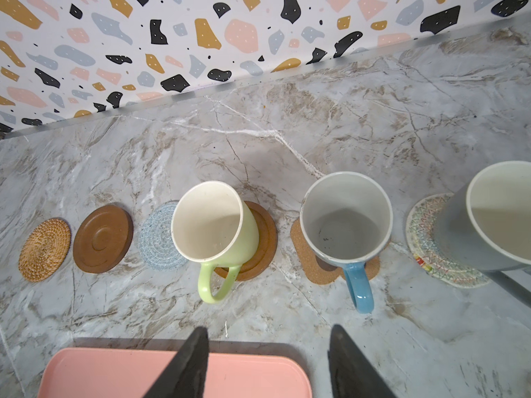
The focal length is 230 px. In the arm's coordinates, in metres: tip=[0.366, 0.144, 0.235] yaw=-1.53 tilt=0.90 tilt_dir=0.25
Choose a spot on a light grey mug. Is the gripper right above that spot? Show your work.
Light grey mug: at (519, 220)
Where the gripper would land: (310, 321)
Offset right in the image ≈ 0.209 m
Offset up in the image ≈ 0.084 m
Image right, in the arm's axes = (cos(yaw), sin(yaw)) = (cos(-1.53), sin(-1.53)) = (0.041, -0.999)
Image up, in the arm's axes = (-sin(yaw), cos(yaw)) = (0.999, 0.041)
Move = offset right × image right + offset up × image up = 0.209 × (0.041, -0.999) + 0.084 × (0.999, 0.041) = (0.092, -0.205) m
Goal = tip + move = (0.366, 0.144) + (0.092, -0.205) = (0.458, -0.061) m
Distance to move = √(0.092² + (-0.205)²) = 0.225 m
Lined up (within 0.02 m)? 0.225 ≥ 0.02, so no
